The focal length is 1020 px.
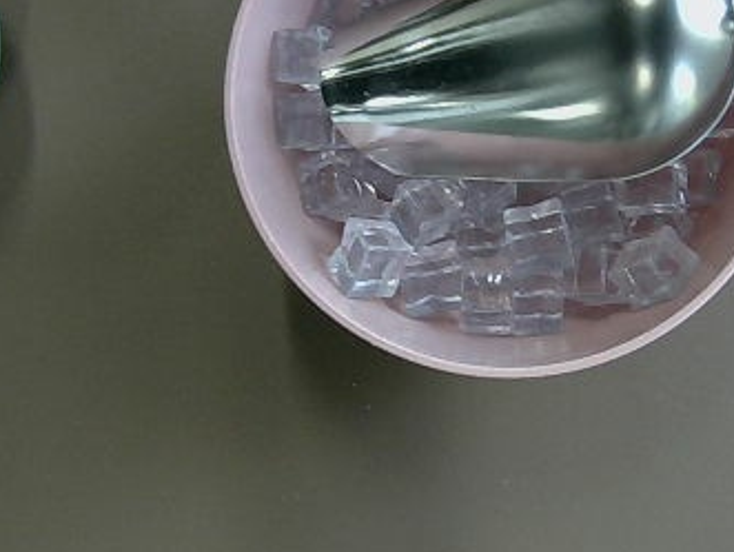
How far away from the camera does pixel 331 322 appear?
1.488 ft

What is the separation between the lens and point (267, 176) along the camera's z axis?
0.385 metres

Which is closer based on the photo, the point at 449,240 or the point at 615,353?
the point at 615,353

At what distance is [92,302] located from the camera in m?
0.470

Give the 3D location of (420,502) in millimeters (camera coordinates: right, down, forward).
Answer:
(23, 97, 440)

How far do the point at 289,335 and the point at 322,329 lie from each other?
0.58 inches

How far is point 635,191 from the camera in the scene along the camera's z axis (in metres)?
0.375

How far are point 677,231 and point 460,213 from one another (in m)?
0.082

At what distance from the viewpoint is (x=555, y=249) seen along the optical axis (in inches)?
15.13

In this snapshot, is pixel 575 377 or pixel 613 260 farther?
pixel 575 377

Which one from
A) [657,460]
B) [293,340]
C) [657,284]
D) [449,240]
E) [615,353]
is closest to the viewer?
[615,353]

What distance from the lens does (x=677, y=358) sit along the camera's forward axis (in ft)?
1.404

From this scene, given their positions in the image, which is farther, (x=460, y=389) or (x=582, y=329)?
(x=460, y=389)

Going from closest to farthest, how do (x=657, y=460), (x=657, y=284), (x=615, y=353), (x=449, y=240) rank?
1. (x=615, y=353)
2. (x=657, y=284)
3. (x=449, y=240)
4. (x=657, y=460)

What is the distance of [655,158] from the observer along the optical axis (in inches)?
13.84

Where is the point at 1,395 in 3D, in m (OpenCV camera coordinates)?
(-0.160, 0.053, 0.473)

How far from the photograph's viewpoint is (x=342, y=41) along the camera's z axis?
1.252 feet

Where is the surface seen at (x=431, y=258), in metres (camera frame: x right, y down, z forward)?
(0.025, -0.007, 0.394)

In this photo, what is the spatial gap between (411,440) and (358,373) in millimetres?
37

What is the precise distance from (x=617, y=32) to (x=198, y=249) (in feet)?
0.710

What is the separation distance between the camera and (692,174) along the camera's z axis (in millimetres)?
383

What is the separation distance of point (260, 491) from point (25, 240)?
0.154m

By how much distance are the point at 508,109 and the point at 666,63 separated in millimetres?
55
